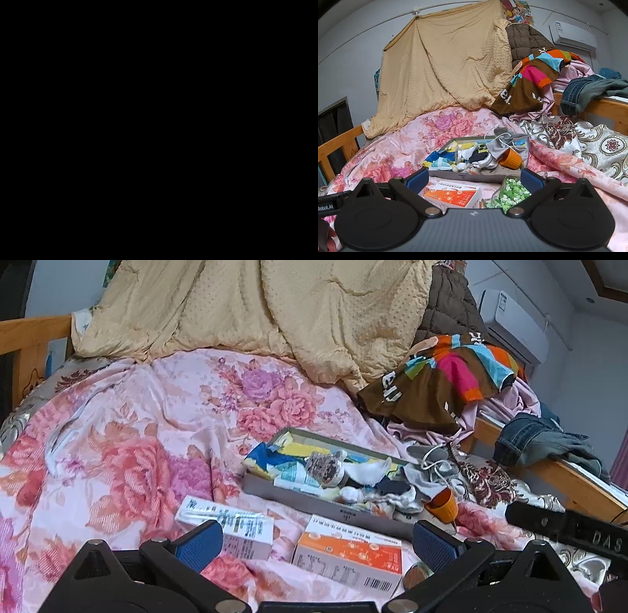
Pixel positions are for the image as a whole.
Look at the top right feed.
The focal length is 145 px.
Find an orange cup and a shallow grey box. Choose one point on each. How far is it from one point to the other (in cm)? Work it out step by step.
Orange cup: pixel (510, 159), depth ≈ 32.8 cm
Shallow grey box: pixel (473, 176), depth ≈ 37.4 cm
Offset across the image ≈ 10.3 cm
Depth offset = 37.4 - 32.8 = 4.6 cm
Straight-line distance = sqrt(offset across the image^2 + depth offset^2) = sqrt(10.3^2 + 4.6^2) = 11.3 cm
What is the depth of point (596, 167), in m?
0.24
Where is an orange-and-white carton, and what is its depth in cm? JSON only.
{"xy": [453, 196], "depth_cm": 29.9}
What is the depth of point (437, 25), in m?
1.03
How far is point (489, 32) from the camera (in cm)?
99.1
